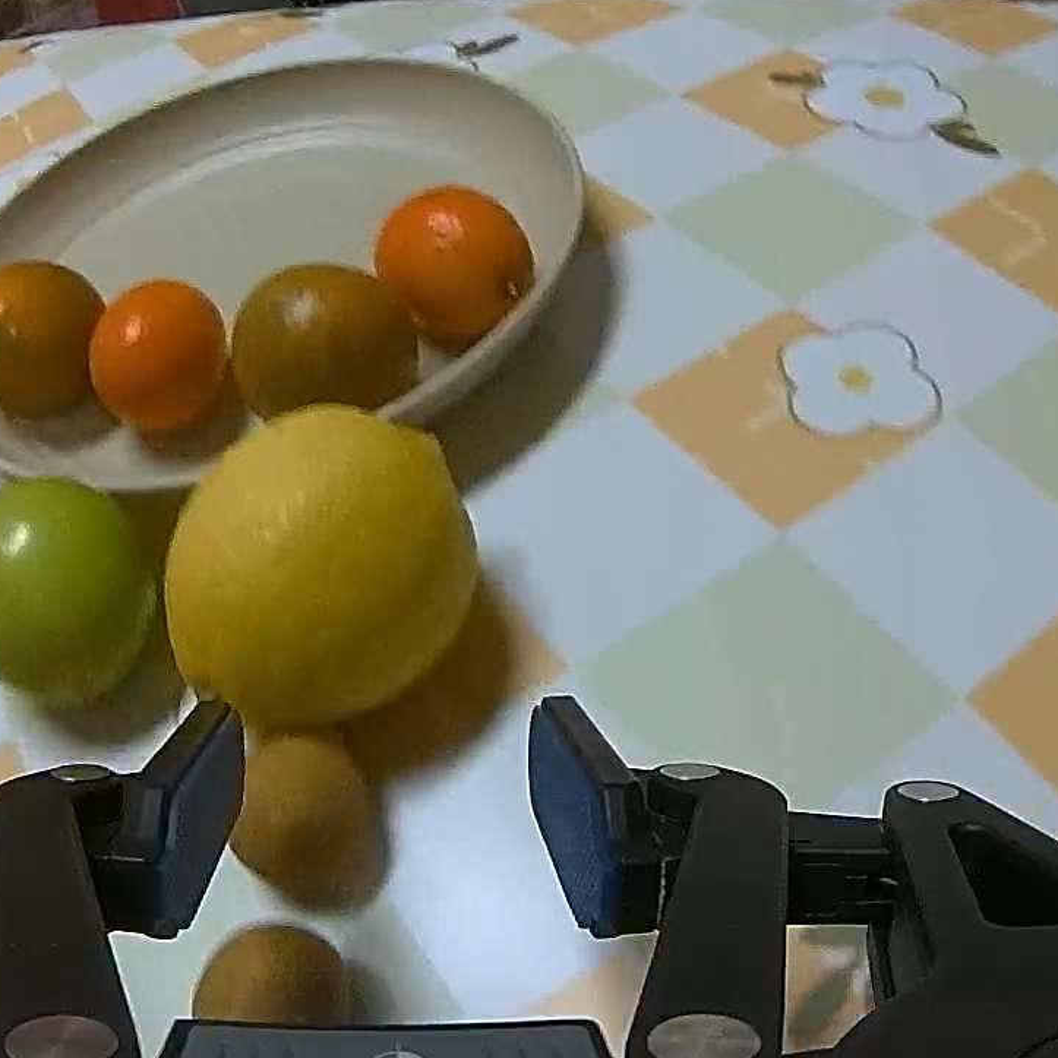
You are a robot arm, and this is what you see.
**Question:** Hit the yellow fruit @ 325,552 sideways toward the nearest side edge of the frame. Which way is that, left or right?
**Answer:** Left

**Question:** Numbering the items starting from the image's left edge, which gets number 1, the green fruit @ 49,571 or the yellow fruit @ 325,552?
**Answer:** The green fruit

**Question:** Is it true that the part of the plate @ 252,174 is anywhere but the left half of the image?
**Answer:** No

